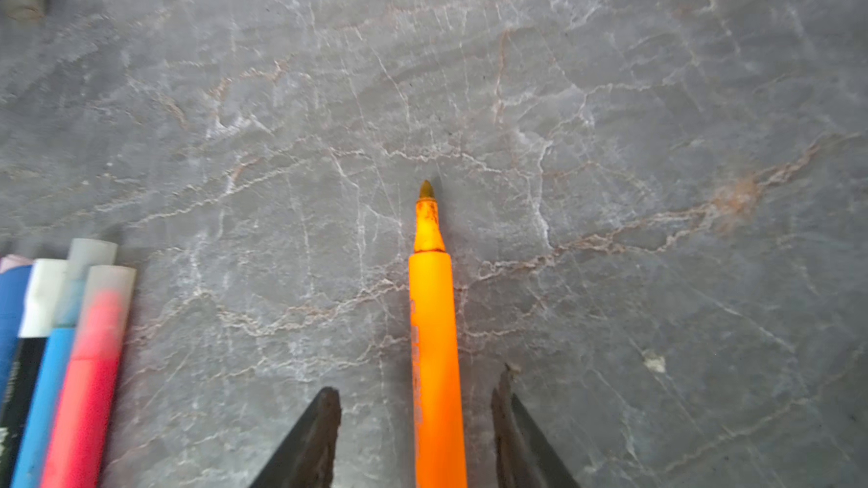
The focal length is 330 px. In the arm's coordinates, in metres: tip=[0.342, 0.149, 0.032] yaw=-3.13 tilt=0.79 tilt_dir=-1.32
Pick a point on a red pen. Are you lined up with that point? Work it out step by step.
Red pen: at (74, 452)
Going straight down, the gripper lands at: (415, 404)
Offset right in the picture ≈ -0.135 m
Offset up in the picture ≈ -0.023 m
Picture right, in the arm's axes = (cos(yaw), sin(yaw)) = (cos(-3.13), sin(-3.13)) = (-1.000, -0.012)
Picture up, in the arm's axes = (-sin(yaw), cos(yaw)) = (0.012, -1.000)
Move = offset right × picture right + offset up × picture up = -0.135 × (-1.000, -0.012) + (-0.023) × (0.012, -1.000) = (0.135, 0.025) m
New position = tip + move = (0.342, 0.149) + (0.135, 0.025) = (0.477, 0.174) m
Distance to move = √(0.135² + 0.025²) = 0.137 m
Lined up (within 0.02 m)? 0.137 ≥ 0.02, so no
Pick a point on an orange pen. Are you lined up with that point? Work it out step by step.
Orange pen: at (436, 383)
Going straight down, the gripper lands at: (415, 404)
Offset right in the picture ≈ 0.006 m
Offset up in the picture ≈ 0.006 m
Picture right, in the arm's axes = (cos(yaw), sin(yaw)) = (cos(-3.13), sin(-3.13)) = (-1.000, -0.012)
Picture up, in the arm's axes = (-sin(yaw), cos(yaw)) = (0.012, -1.000)
Move = offset right × picture right + offset up × picture up = 0.006 × (-1.000, -0.012) + 0.006 × (0.012, -1.000) = (-0.006, -0.006) m
New position = tip + move = (0.342, 0.149) + (-0.006, -0.006) = (0.336, 0.143) m
Distance to move = √((-0.006)² + (-0.006)²) = 0.008 m
Lined up (within 0.02 m)? 0.008 < 0.02, so yes
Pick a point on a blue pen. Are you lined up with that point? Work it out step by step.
Blue pen: at (91, 252)
Going straight down, the gripper lands at: (415, 404)
Offset right in the picture ≈ -0.153 m
Offset up in the picture ≈ 0.050 m
Picture right, in the arm's axes = (cos(yaw), sin(yaw)) = (cos(-3.13), sin(-3.13)) = (-1.000, -0.012)
Picture up, in the arm's axes = (-sin(yaw), cos(yaw)) = (0.012, -1.000)
Move = offset right × picture right + offset up × picture up = -0.153 × (-1.000, -0.012) + 0.050 × (0.012, -1.000) = (0.154, -0.048) m
New position = tip + move = (0.342, 0.149) + (0.154, -0.048) = (0.496, 0.101) m
Distance to move = √(0.154² + (-0.048)²) = 0.161 m
Lined up (within 0.02 m)? 0.161 ≥ 0.02, so no
